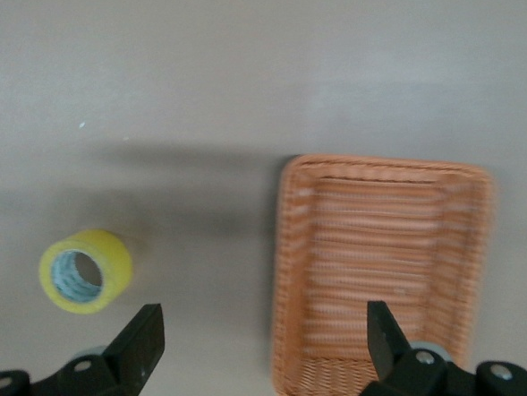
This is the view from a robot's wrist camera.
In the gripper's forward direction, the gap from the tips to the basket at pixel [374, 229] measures 29.9 centimetres.
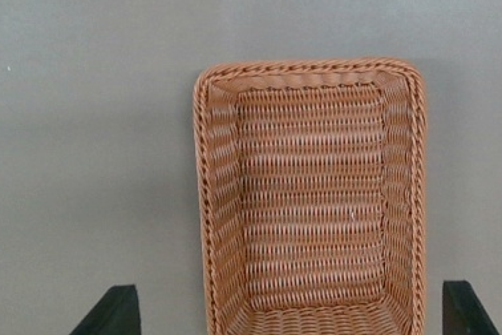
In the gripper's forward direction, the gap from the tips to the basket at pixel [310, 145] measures 43.6 centimetres.
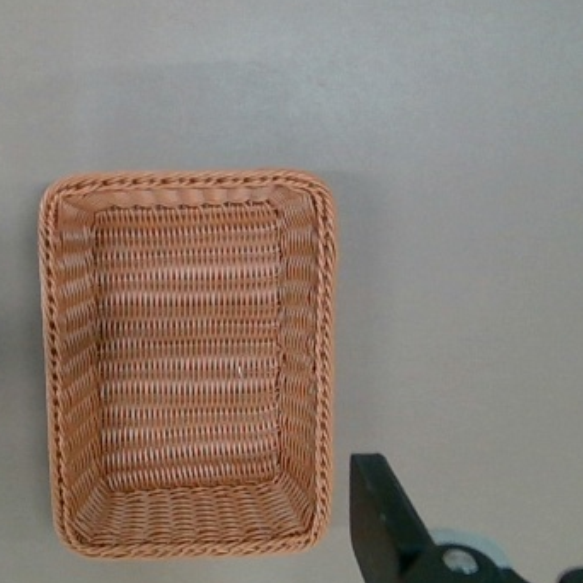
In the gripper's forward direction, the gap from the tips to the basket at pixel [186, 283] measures 43.7 centimetres.
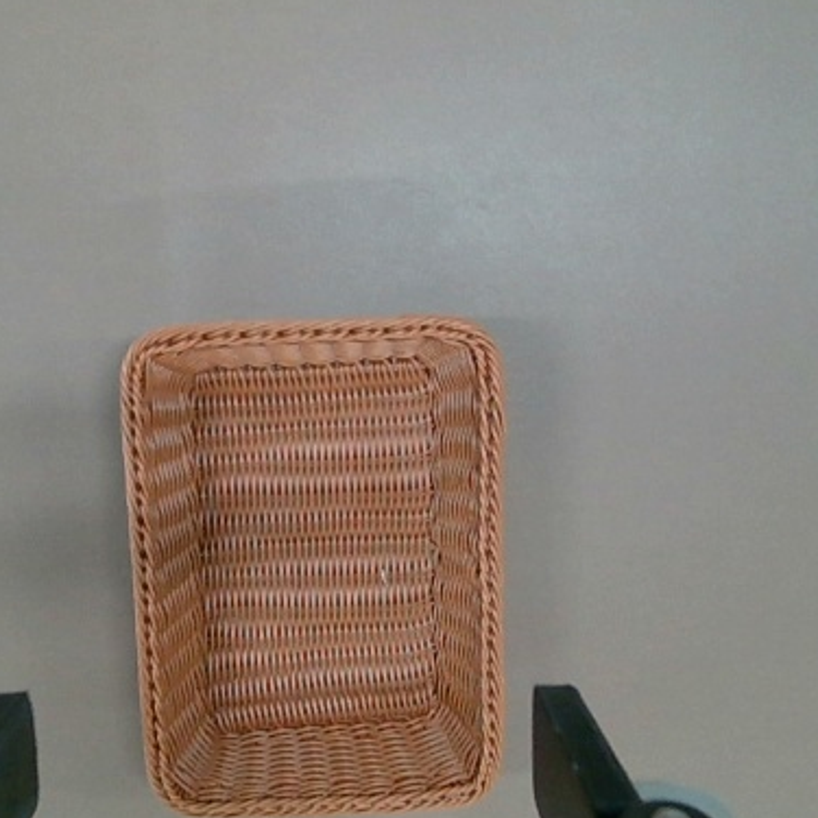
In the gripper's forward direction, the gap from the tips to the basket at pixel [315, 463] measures 43.5 centimetres.
